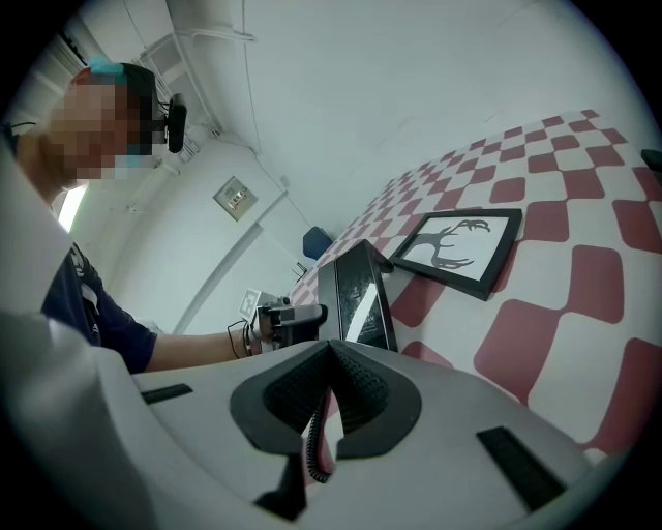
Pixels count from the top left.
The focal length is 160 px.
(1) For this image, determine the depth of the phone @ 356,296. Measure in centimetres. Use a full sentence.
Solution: The distance between the lens and the phone @ 356,296 is 21.4 centimetres.
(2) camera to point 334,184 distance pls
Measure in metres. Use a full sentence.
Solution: Looking through the camera, point 334,184 is about 1.370 metres away.
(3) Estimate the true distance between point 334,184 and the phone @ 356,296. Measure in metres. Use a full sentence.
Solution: In the real scene, point 334,184 and the phone @ 356,296 are separated by 1.395 metres, point to point.
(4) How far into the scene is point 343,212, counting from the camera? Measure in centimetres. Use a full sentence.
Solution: The distance from the camera to point 343,212 is 171.4 centimetres.
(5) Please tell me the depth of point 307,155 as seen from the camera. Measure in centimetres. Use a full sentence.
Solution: From the viewpoint of this photo, point 307,155 is 124.7 centimetres away.
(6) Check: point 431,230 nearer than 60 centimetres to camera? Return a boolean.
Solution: true
